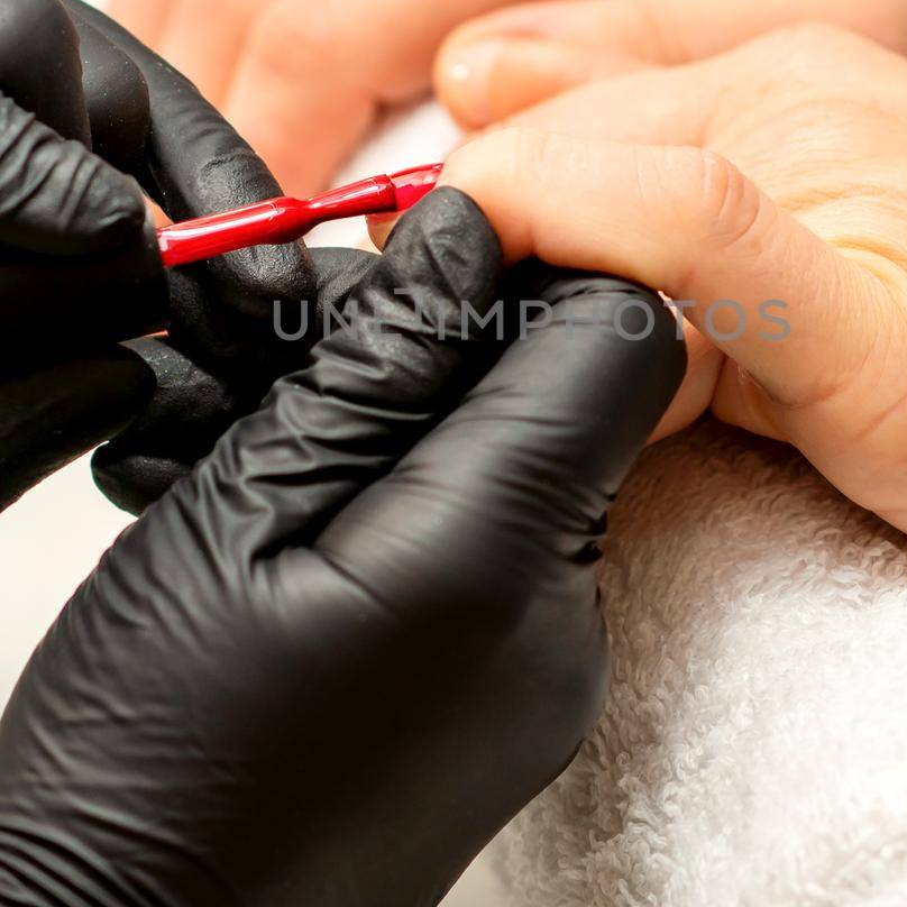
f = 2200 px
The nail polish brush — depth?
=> Roughly 33.1 centimetres
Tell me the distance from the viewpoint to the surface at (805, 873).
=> Roughly 30.5 centimetres
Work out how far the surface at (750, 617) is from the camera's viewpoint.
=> Roughly 32.9 centimetres
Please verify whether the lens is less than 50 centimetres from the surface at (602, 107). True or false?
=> True
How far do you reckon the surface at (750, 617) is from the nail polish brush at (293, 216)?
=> Roughly 9.1 centimetres
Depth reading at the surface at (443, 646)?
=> Roughly 30.3 centimetres
